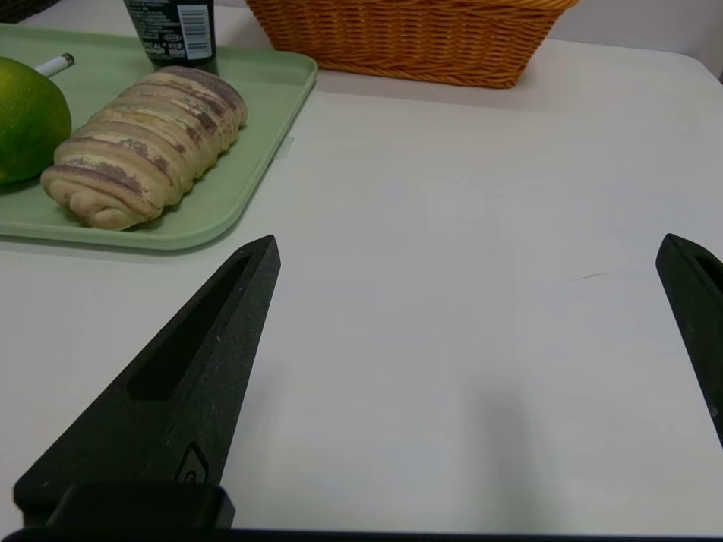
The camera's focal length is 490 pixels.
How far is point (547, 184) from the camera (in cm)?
34.2
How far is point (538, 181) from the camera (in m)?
0.344
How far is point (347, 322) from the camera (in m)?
0.238
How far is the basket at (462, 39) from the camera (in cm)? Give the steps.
Actual size: about 23.9 cm
Edge pixels: (271, 41), (541, 41)
Size in the image = 541 - 271 = 270 px
Distance = focal length * actual size / size in the image = 490 * 23.9 / 270 = 43.4 cm
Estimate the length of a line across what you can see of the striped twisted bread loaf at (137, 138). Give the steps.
Actual size: about 6.8 cm
Edge pixels: (108, 105), (185, 191)
Size in the image = sqrt((185 - 108)^2 + (191 - 105)^2) = 115 px
